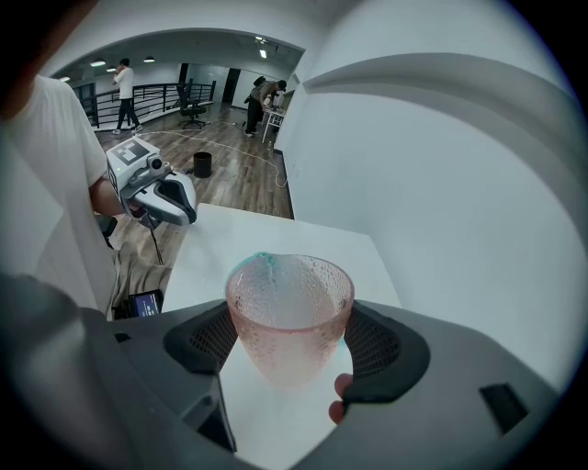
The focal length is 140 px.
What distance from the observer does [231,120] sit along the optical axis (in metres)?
3.35

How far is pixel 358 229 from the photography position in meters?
0.67

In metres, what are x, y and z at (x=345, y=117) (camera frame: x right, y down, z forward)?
(0.438, -0.921, 0.888)

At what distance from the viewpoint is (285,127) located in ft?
8.13

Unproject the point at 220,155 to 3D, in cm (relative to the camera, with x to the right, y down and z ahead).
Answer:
(-113.0, -123.5, 195.3)

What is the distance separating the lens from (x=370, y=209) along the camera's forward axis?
0.62 meters

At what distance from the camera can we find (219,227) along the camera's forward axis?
0.31 m

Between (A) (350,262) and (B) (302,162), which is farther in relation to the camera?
(B) (302,162)

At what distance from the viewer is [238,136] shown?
9.036 feet

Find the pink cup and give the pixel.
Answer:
(289, 318)

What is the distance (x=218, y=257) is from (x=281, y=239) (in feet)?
0.52

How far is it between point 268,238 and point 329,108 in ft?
5.30

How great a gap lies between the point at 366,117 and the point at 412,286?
982 millimetres

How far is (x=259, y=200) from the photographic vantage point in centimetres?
156.7

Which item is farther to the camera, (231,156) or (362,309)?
(231,156)

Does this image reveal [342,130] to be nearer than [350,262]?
No

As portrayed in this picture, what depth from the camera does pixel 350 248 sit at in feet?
1.45

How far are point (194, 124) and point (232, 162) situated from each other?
2.22 metres
